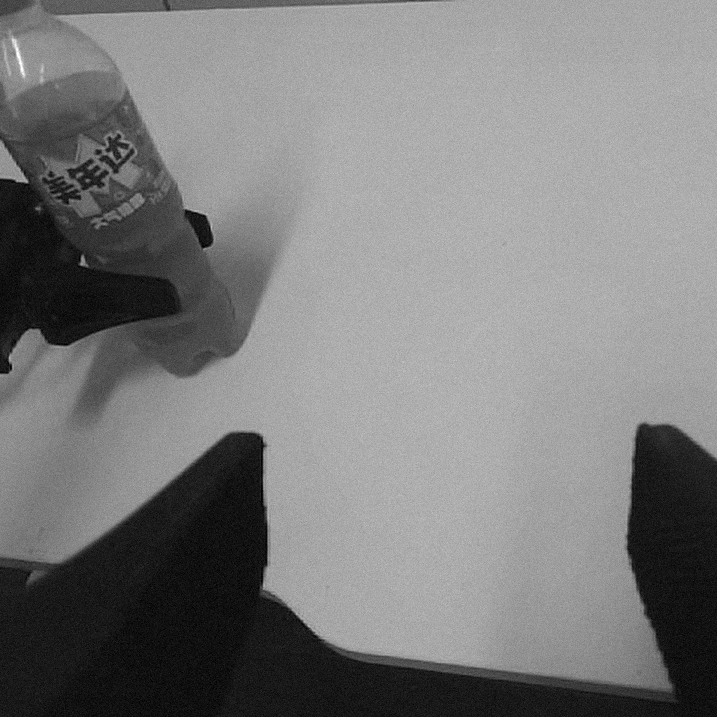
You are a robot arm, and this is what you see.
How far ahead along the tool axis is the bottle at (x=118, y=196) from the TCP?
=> Something like 9.6 inches.
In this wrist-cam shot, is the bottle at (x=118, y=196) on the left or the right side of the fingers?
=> I'd say left.
